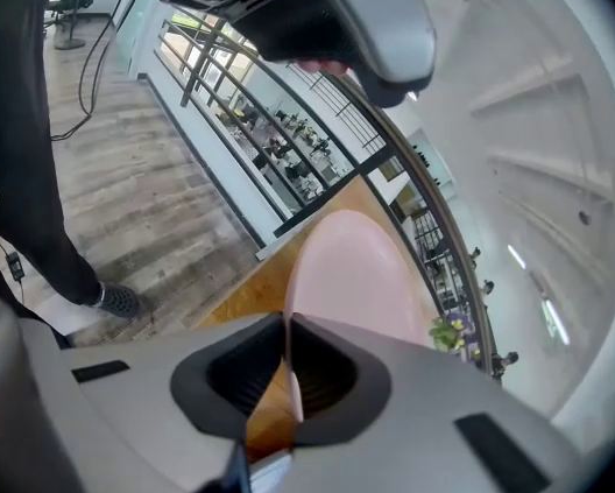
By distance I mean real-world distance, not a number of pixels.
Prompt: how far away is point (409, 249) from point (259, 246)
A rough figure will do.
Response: 86 centimetres

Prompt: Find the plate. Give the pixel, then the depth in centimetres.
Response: (360, 273), 19 centimetres

